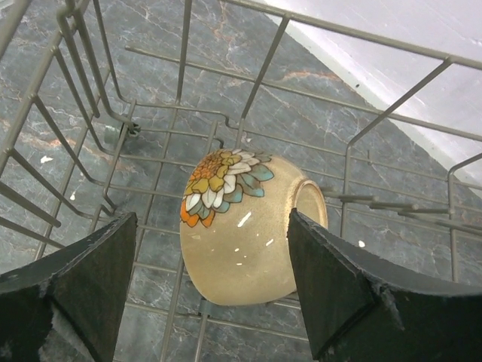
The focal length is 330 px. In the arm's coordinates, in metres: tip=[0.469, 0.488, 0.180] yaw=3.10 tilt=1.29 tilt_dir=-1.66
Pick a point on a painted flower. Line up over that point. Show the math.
Painted flower: pixel (231, 173)
Going straight down, the gripper lands at: (199, 241)
Error right in the picture: about 0.018 m
Error up in the picture: about 0.040 m
Picture right, in the arm's axes = (cos(yaw), sin(yaw)) = (cos(3.10), sin(3.10)) = (-0.999, 0.042)
Picture up, in the arm's axes = (-sin(yaw), cos(yaw)) = (-0.042, -0.999)
Move = error right * picture right + error up * picture up = 0.018 * (-0.999, 0.042) + 0.040 * (-0.042, -0.999) = (-0.020, -0.039) m
New position = tip + move = (0.469, 0.488) + (-0.020, -0.039) = (0.449, 0.449) m
Distance to move = sqrt((-0.020)^2 + (-0.039)^2) = 0.044 m
Lined up to begin with (within 0.02 m)? 0.044 >= 0.02, so no
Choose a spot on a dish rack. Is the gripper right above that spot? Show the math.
Dish rack: pixel (114, 128)
Going straight down, the gripper lands at: (199, 241)
Error right in the picture: about -0.071 m
Error up in the picture: about 0.117 m
Picture right, in the arm's axes = (cos(yaw), sin(yaw)) = (cos(3.10), sin(3.10)) = (-0.999, 0.042)
Picture up, in the arm's axes = (-sin(yaw), cos(yaw)) = (-0.042, -0.999)
Move = error right * picture right + error up * picture up = -0.071 * (-0.999, 0.042) + 0.117 * (-0.042, -0.999) = (0.066, -0.120) m
New position = tip + move = (0.469, 0.488) + (0.066, -0.120) = (0.535, 0.368) m
Distance to move = sqrt(0.066^2 + (-0.120)^2) = 0.137 m
Lined up (within 0.02 m)? 0.137 >= 0.02, so no
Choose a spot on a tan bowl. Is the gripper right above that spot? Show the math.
Tan bowl: pixel (246, 186)
Going straight down, the gripper lands at: (199, 241)
Error right in the picture: about 0.026 m
Error up in the picture: about 0.030 m
Picture right, in the arm's axes = (cos(yaw), sin(yaw)) = (cos(3.10), sin(3.10)) = (-0.999, 0.042)
Picture up, in the arm's axes = (-sin(yaw), cos(yaw)) = (-0.042, -0.999)
Move = error right * picture right + error up * picture up = 0.026 * (-0.999, 0.042) + 0.030 * (-0.042, -0.999) = (-0.027, -0.029) m
New position = tip + move = (0.469, 0.488) + (-0.027, -0.029) = (0.442, 0.459) m
Distance to move = sqrt((-0.027)^2 + (-0.029)^2) = 0.040 m
Lined up (within 0.02 m)? 0.040 >= 0.02, so no
